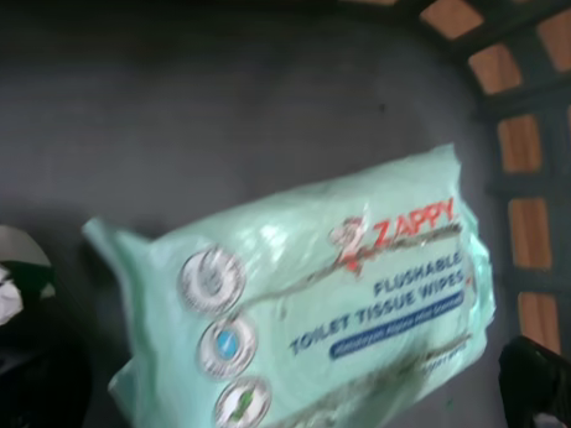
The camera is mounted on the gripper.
Q1. Depth-wise, pixel <528, 191> or pixel <187, 321>: which comes first?
A1. pixel <187, 321>

Q2. Depth-wise, pixel <503, 243> or pixel <40, 94>: which comes first?
A2. pixel <40, 94>

Q3. Quick one: depth of pixel <214, 387>?
A3. 90 mm

Q4. Give an estimate of the distance between pixel <503, 243> and pixel <528, 191>.
A4. 21 mm

Q5. Quick one: depth of pixel <39, 196>?
A5. 95 mm

Q6. How far back from the lens is pixel <48, 113>?
A6. 95 mm

Q7. Straight-line distance, pixel <40, 94> to pixel <39, 196>?
A7. 24 mm

